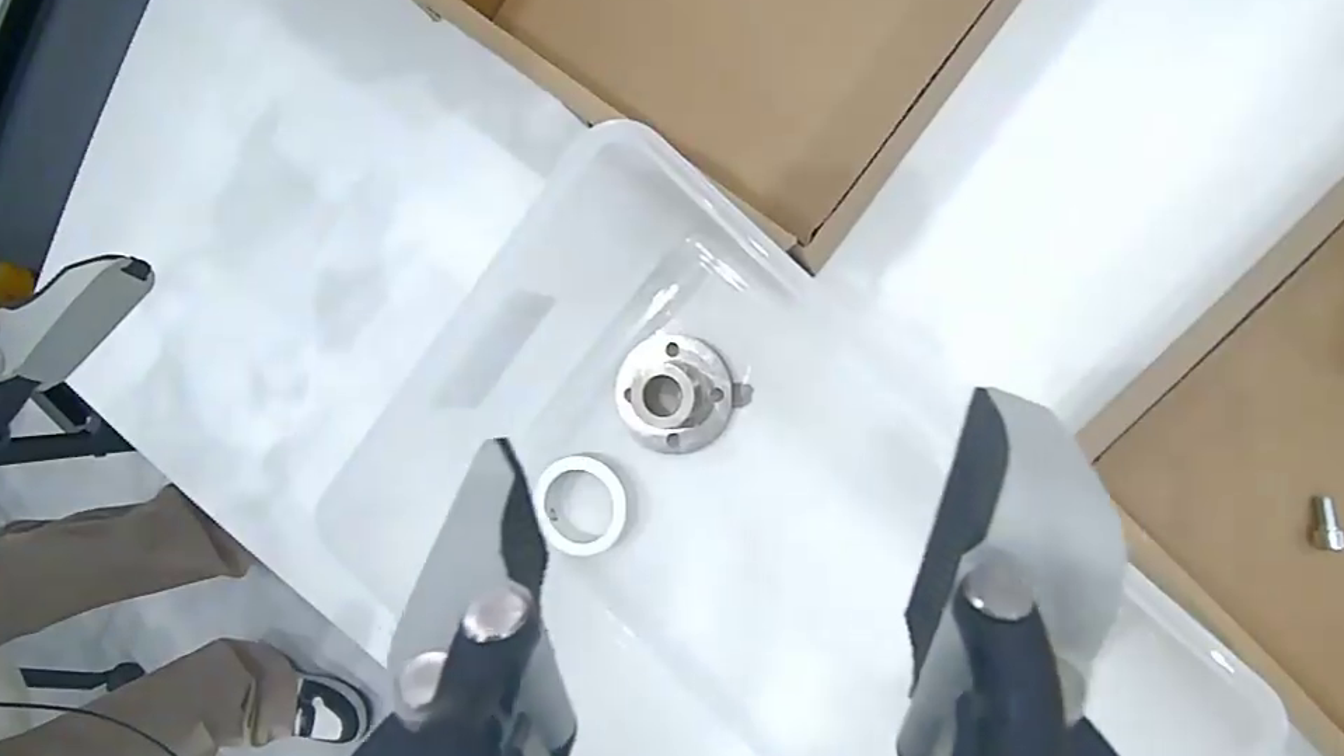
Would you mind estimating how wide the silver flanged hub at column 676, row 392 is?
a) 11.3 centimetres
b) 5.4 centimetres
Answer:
b)
